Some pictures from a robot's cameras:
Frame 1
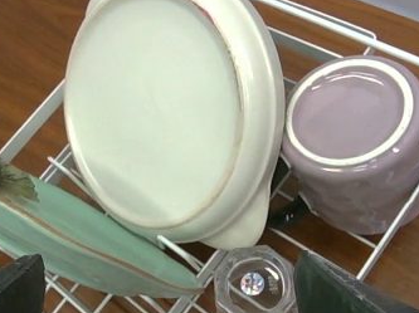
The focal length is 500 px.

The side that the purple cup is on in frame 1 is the right.
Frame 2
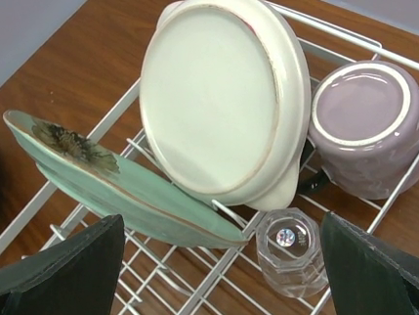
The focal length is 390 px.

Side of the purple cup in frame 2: right.
